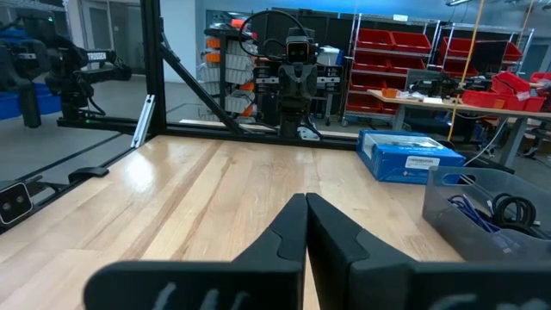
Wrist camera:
- Give the depth of the spot at pixel (475, 196) relative to the camera. Roughly is fine.
- ~0.46 m
- Does the spot at pixel (433, 15) sit beyond the 8 m mark from the camera? Write 1 for yes and 0 for no.
- 0
- Would you say the spot at pixel (389, 281) sits under 0.028 m away from the camera? Write 1 for yes and 0 for no.
- 0
